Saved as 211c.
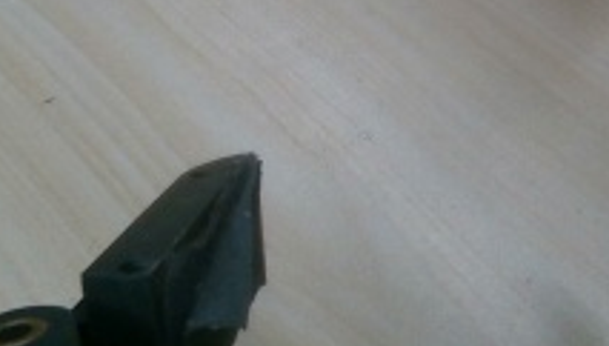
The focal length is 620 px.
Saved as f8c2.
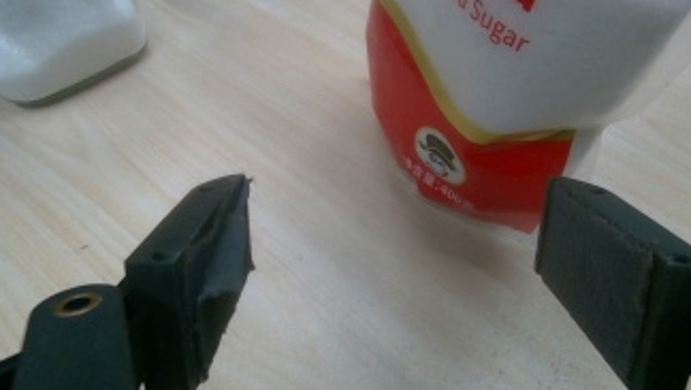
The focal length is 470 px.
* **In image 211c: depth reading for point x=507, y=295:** 13 cm
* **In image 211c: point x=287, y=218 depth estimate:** 14 cm
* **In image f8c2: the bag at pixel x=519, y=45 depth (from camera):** 10 cm
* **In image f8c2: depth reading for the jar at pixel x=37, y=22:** 19 cm
